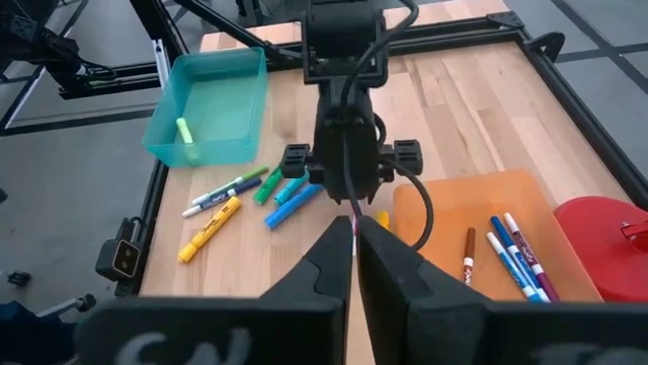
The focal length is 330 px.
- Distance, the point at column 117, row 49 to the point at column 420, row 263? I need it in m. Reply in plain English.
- In the real scene, the point at column 117, row 49 and the point at column 420, row 263 are separated by 3.047 meters, point to point.
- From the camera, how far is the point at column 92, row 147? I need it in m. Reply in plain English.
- The camera sees the point at column 92, row 147 at a depth of 1.890 meters.
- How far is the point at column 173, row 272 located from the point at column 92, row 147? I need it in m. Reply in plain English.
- The distance separating the point at column 173, row 272 and the point at column 92, row 147 is roughly 1.835 meters.
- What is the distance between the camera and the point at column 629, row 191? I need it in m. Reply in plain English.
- The camera's distance to the point at column 629, row 191 comes out to 0.470 meters.
